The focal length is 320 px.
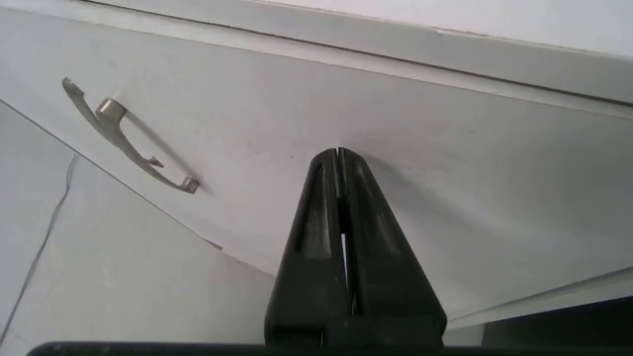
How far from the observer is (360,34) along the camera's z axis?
0.363ft

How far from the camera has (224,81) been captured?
0.167 m

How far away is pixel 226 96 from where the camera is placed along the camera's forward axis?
0.586 ft

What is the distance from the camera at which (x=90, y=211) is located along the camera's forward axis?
112.1 cm

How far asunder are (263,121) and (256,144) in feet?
0.117

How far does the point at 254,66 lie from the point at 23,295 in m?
1.355

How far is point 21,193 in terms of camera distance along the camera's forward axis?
3.978 feet

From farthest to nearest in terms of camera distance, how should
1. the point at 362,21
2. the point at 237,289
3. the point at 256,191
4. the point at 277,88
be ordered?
the point at 237,289 > the point at 256,191 > the point at 277,88 > the point at 362,21

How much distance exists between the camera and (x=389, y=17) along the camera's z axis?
0.112m

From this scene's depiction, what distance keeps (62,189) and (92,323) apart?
1.727ft

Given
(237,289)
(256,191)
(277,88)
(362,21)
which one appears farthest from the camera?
(237,289)

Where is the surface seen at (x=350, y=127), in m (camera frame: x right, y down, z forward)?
(0.018, -0.024, 0.158)

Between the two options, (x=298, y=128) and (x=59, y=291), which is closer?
(x=298, y=128)

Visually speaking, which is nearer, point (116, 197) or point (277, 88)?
point (277, 88)

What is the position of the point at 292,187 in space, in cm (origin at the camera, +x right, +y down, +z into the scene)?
(-1.7, 1.0, 26.3)

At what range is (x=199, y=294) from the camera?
36.44 inches

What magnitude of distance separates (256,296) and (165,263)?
1.035 ft

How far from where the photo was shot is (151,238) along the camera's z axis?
102.8 centimetres

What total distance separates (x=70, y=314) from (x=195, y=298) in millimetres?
418

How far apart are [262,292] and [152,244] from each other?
15.77 inches

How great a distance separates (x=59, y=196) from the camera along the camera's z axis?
117.6cm

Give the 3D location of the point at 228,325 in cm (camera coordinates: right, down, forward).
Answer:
(-23.0, 41.1, 87.7)

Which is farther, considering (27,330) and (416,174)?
(27,330)
